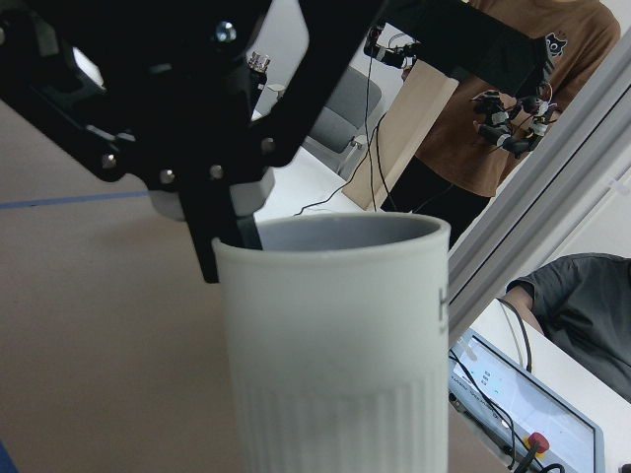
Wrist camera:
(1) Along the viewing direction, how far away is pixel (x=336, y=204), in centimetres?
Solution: 119.6 cm
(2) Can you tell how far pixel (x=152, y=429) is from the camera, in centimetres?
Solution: 36.6 cm
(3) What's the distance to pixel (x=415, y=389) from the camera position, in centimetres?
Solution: 14.4 cm
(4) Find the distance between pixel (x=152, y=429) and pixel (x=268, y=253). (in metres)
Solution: 0.300 m
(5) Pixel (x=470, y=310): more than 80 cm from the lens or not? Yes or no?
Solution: No
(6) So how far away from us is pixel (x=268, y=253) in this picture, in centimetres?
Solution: 13.5 cm
